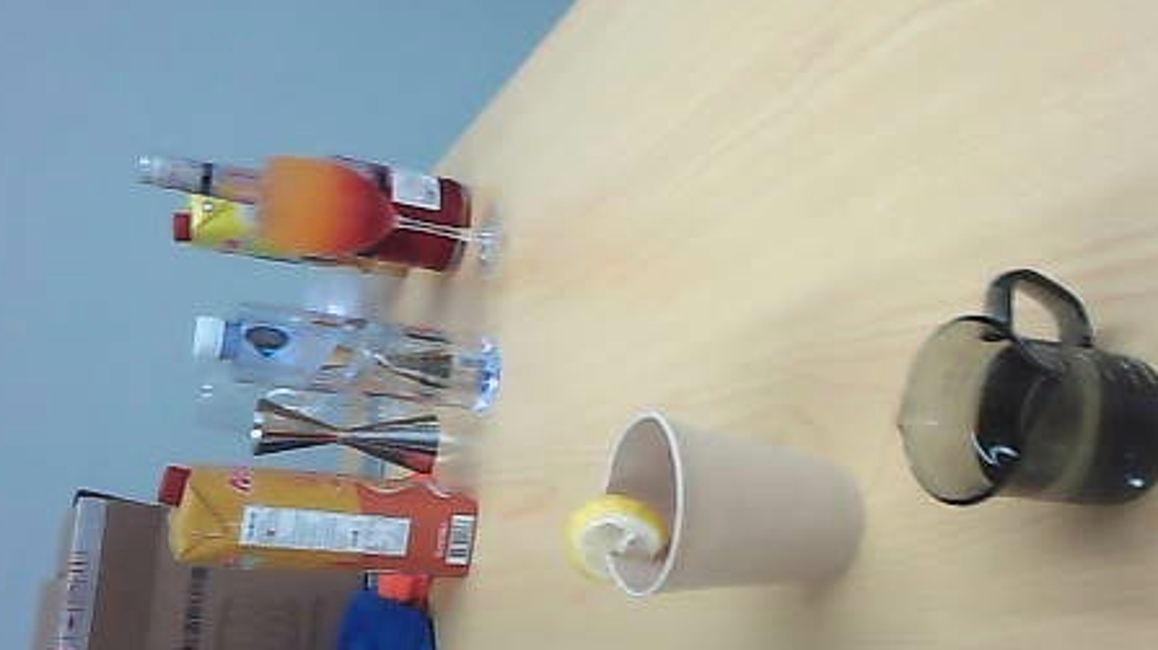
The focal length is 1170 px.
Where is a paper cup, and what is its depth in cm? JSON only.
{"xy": [755, 511], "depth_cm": 47.3}
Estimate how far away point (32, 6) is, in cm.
201.2
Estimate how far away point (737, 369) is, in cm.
61.7
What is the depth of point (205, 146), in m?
2.107
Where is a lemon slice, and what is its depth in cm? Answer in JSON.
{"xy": [612, 529], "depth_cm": 50.5}
